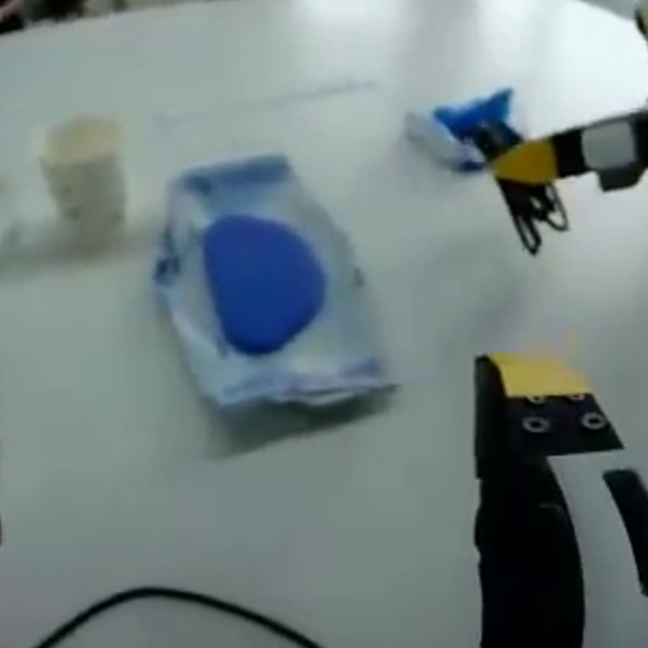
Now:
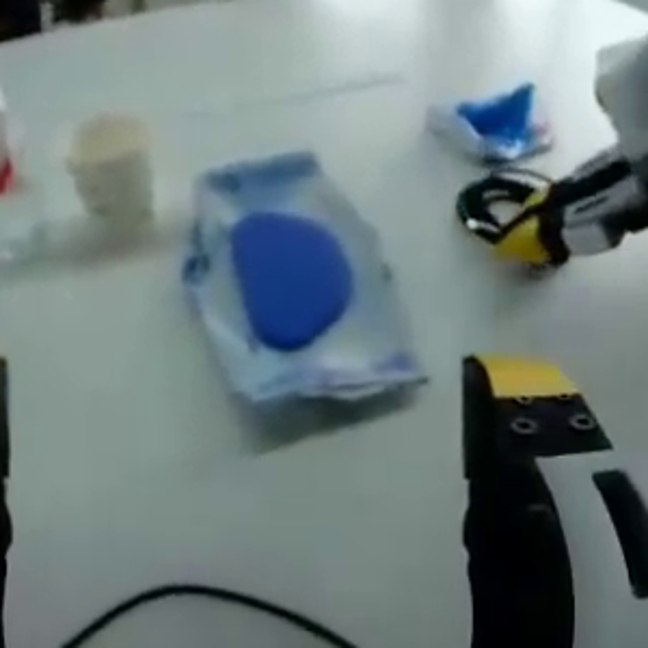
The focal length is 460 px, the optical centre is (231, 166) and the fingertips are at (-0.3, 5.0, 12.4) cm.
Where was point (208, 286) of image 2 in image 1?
[178, 288]
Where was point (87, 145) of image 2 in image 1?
[62, 146]
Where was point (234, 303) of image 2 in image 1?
[204, 306]
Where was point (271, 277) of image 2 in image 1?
[243, 281]
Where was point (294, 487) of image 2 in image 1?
[263, 491]
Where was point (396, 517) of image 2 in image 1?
[367, 522]
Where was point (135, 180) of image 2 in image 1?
[108, 182]
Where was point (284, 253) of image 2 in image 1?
[256, 257]
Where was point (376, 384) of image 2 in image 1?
[345, 390]
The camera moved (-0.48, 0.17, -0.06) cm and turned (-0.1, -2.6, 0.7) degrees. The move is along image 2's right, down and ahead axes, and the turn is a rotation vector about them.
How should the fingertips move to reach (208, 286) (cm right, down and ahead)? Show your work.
In image 1: (178, 288)
Lens distortion: small
Without the rotation = (178, 288) rotated by (0.1, 2.6, -0.7) degrees = (201, 287)
Disparity in x = 201 - 208 = -7 px, too small to triangulate
Depth by eye ≈ 29.1 cm
Right of the camera ≈ -1.5 cm
Down from the camera ≈ 7.8 cm
Offset = (right, down, depth) - fingertips = (-1.5, 7.8, 29.1) - (-0.3, 5.0, 12.4) = (-1.2, 2.8, 16.7) cm
Would the fingertips close on that exact spot? no
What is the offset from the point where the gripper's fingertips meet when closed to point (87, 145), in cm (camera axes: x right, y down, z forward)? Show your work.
In image 1: (62, 146)
Lens distortion: small
Without the rotation = (62, 146) rotated by (0.1, 2.6, -0.7) degrees = (85, 147)
Disparity in x = 85 - 87 = -2 px, too small to triangulate
Depth by eye ≈ 33.3 cm
Right of the camera ≈ -10.8 cm
Down from the camera ≈ -1.6 cm
Offset = (right, down, depth) - fingertips = (-10.8, -1.6, 33.3) - (-0.3, 5.0, 12.4) = (-10.5, -6.6, 20.9) cm
Would the fingertips close on that exact spot? no
